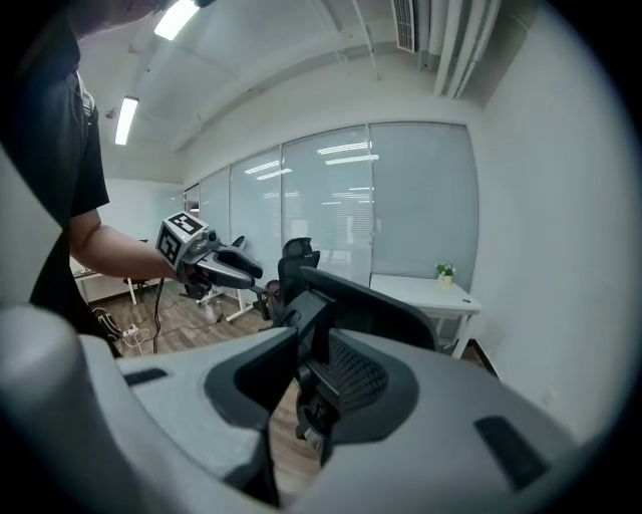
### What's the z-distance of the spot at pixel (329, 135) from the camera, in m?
Somewhere near 1.460 meters.

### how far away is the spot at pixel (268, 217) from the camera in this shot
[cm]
I'd say 194.3 centimeters.

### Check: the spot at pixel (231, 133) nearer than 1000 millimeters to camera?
No

